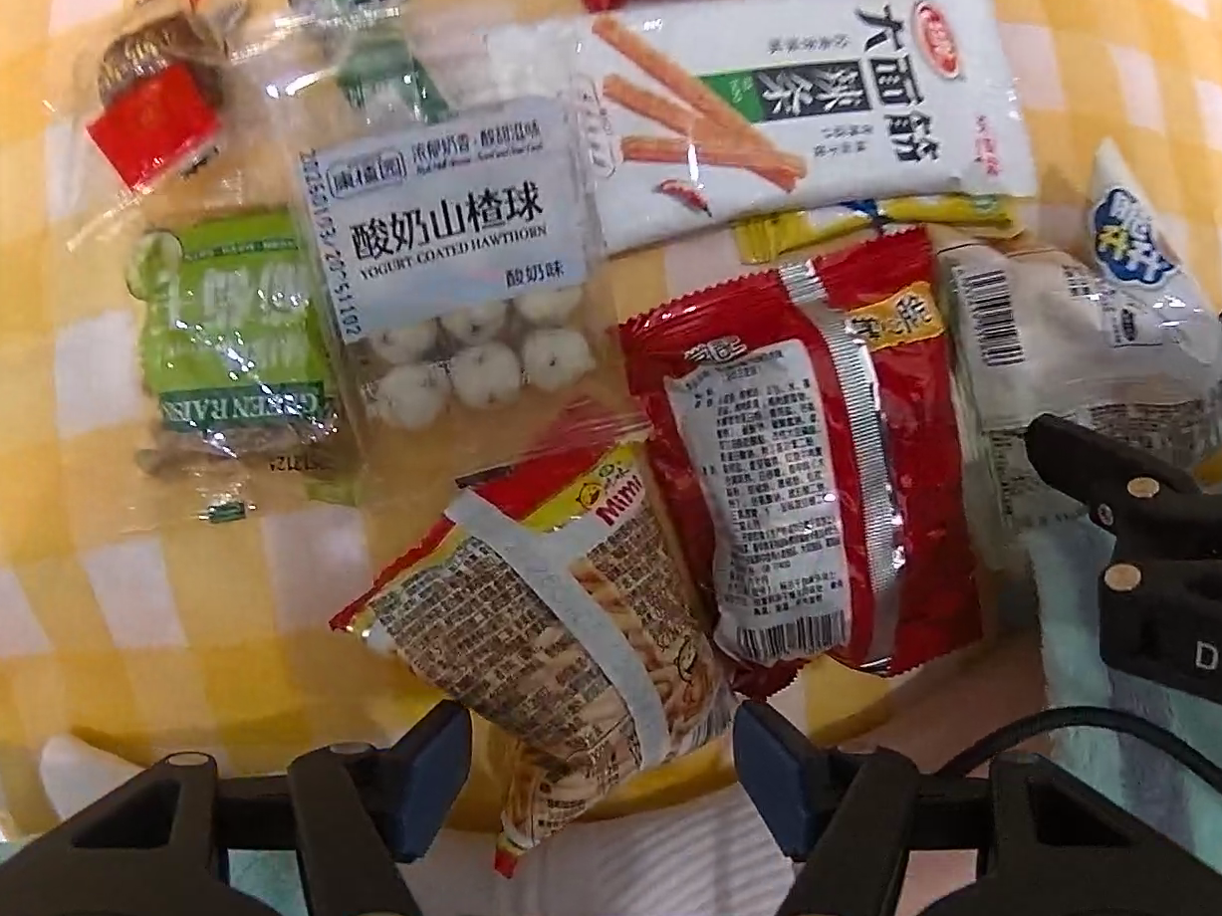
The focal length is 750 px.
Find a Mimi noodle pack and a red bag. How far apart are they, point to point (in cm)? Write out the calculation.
Mimi noodle pack: pixel (568, 642), depth ~ 15.8 cm
Red bag: pixel (808, 472), depth ~ 17.3 cm
Difference in the image plane ~ 6.8 cm
Depth difference = 17.3 - 15.8 = 1.5 cm
Straight-line distance = sqrt(difference in the image plane**2 + depth difference**2) = sqrt(6.8**2 + 1.5**2) = 7.0 cm
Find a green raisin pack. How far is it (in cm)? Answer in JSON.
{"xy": [230, 343], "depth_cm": 15.1}
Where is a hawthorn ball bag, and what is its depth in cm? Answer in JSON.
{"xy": [449, 273], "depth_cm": 14.3}
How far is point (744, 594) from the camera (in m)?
0.18
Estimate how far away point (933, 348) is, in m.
0.17
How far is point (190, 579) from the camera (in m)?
0.18
